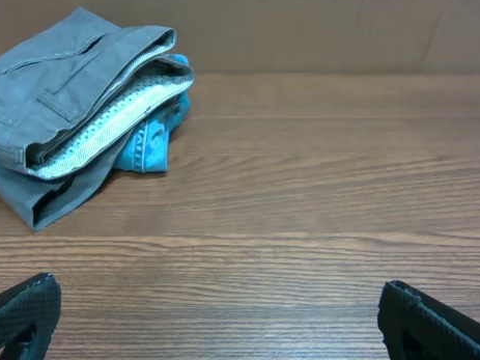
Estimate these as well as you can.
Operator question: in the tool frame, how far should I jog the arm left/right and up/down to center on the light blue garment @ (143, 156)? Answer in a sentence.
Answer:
It's 8 cm to the left and 7 cm down in the gripper's frame.
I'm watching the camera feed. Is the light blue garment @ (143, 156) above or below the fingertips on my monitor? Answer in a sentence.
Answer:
In the picture, the light blue garment @ (143, 156) is above the fingertips.
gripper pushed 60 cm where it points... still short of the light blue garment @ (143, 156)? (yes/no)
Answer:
no
